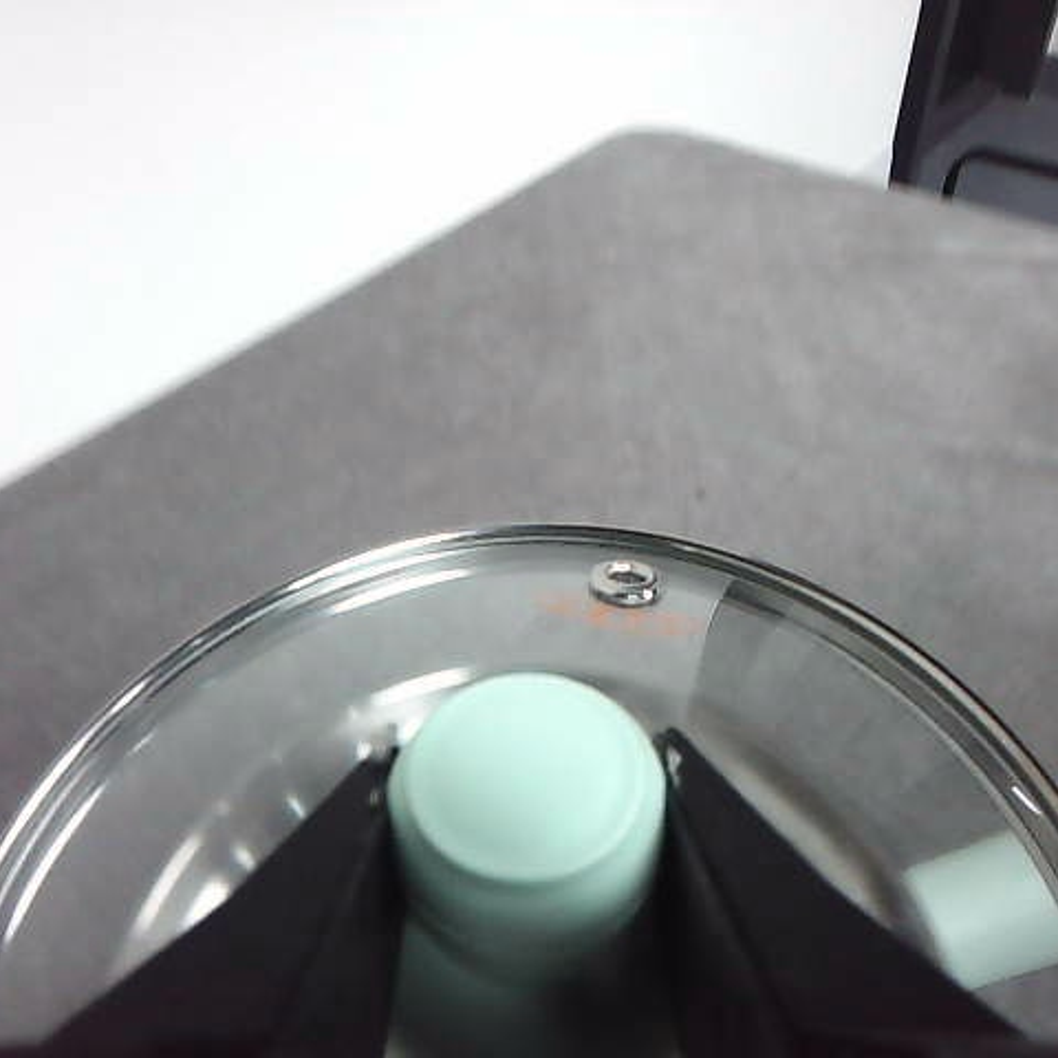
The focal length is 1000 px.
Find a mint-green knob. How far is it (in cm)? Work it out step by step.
Location: (527, 783)
Edge pixels: (526, 673), (526, 968)
Span in the image = 968 - 673 = 295 px
Actual span: about 3.1 cm
Depth = focal length * actual span / span in the image = 1000 * 3.1 / 295 = 10.5 cm
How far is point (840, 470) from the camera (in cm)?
50.6
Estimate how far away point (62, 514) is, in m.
0.491
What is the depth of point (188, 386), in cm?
56.8
